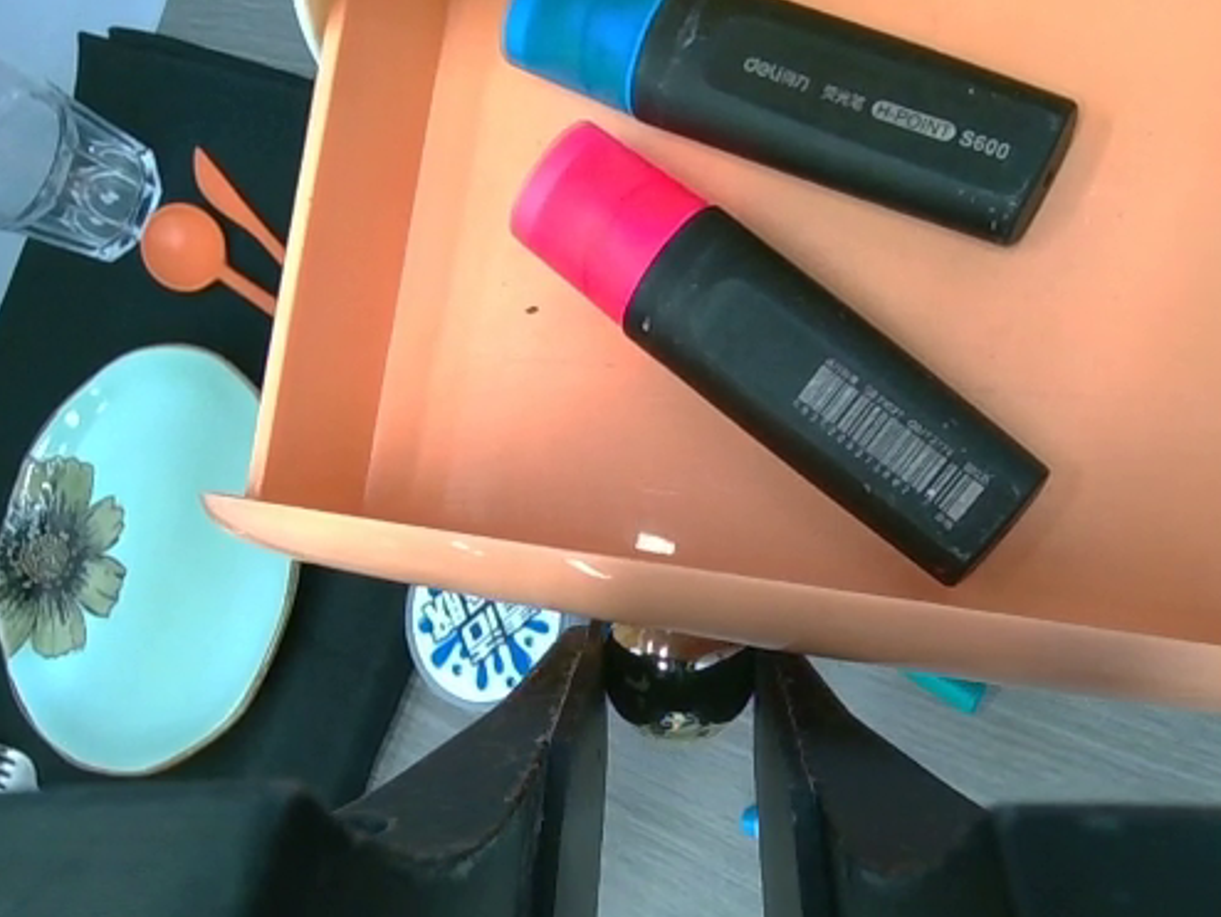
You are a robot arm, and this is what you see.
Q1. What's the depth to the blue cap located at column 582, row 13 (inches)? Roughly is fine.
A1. The blue cap located at column 582, row 13 sits 7 inches from the camera.

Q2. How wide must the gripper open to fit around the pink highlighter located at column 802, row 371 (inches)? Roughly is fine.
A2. Side to side, the width of the pink highlighter located at column 802, row 371 is about 1 inch.

